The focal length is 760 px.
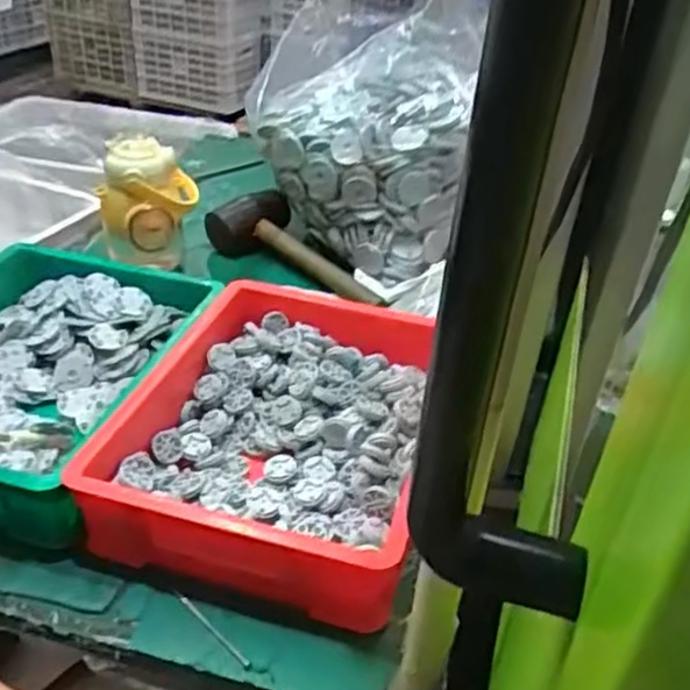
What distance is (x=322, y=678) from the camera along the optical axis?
537mm

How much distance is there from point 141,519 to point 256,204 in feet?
2.000

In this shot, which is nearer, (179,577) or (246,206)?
(179,577)

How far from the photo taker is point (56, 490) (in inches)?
22.54

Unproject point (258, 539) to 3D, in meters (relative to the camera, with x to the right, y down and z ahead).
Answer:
(-0.062, 0.140, 0.540)

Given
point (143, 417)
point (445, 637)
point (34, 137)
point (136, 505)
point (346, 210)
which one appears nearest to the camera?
point (445, 637)

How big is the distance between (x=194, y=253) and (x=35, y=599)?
22.99 inches

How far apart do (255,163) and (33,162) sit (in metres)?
0.533

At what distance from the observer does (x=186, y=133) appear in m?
1.982

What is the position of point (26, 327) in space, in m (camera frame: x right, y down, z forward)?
(-0.343, -0.019, 0.815)

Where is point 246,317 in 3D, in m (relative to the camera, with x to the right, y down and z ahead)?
(-0.108, -0.030, 0.826)

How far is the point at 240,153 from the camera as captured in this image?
1410 millimetres

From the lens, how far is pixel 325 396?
752 millimetres

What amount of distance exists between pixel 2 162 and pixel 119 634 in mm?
1260

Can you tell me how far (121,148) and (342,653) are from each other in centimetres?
66.2

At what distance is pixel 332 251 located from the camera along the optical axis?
43.00 inches

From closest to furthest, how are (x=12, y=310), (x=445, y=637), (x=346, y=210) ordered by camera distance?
(x=445, y=637)
(x=12, y=310)
(x=346, y=210)

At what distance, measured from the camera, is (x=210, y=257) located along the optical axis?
1071mm

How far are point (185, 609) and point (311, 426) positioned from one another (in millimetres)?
220

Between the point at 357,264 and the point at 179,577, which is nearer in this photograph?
the point at 179,577

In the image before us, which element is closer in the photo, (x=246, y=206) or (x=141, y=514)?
(x=141, y=514)

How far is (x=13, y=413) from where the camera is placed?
0.746m

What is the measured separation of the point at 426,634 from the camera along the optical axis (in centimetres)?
49.6
